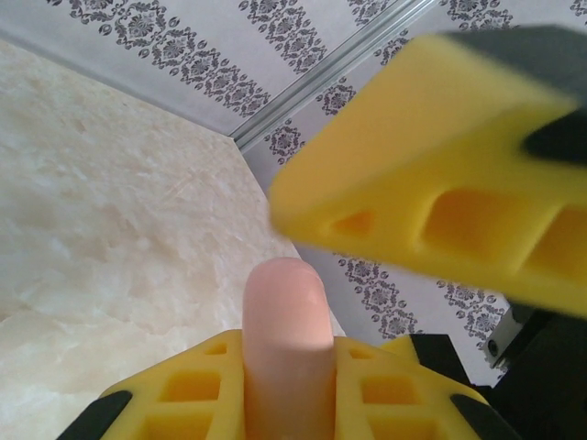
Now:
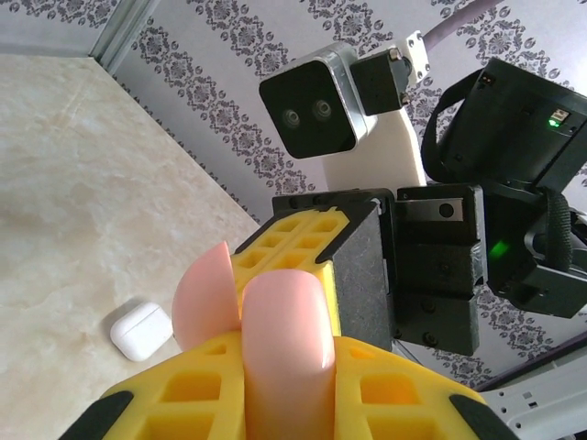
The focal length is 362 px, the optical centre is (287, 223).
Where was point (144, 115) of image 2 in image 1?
[261, 194]
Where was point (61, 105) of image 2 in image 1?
[207, 166]
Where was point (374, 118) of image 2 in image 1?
out of view
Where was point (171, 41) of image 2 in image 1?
[301, 141]
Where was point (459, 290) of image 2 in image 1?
moved
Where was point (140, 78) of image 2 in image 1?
[263, 165]
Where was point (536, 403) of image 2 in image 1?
out of view
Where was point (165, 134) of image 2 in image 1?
hidden
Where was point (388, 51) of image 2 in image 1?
moved
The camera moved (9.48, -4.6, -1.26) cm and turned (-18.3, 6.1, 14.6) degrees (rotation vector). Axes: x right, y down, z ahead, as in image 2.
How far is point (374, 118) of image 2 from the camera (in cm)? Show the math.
In image 1: out of view, so can't triangulate
Depth by eye ≈ 15.9 cm
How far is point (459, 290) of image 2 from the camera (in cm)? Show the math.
In image 1: it moved, so can't triangulate
Depth by eye ≈ 14.3 cm
